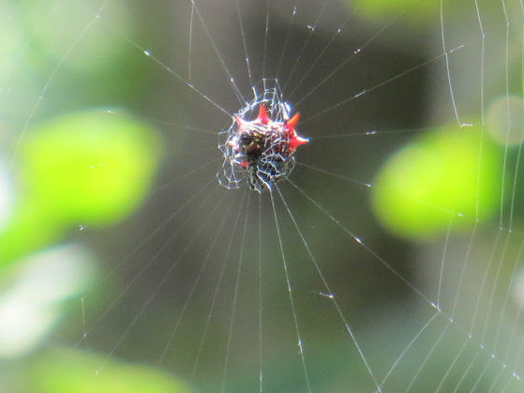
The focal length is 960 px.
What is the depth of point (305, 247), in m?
0.140
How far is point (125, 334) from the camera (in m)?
0.139
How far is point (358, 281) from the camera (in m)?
0.143
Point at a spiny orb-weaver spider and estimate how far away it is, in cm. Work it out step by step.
Pixel: (260, 141)
Endpoints: (239, 187), (277, 83)
Size in the image = sqrt((277 - 239)**2 + (187 - 83)**2) = 111 px
Real size ~ 1.4 cm
Depth = focal length * real size / size in the image = 960 * 1.4 / 111 = 12.1 cm
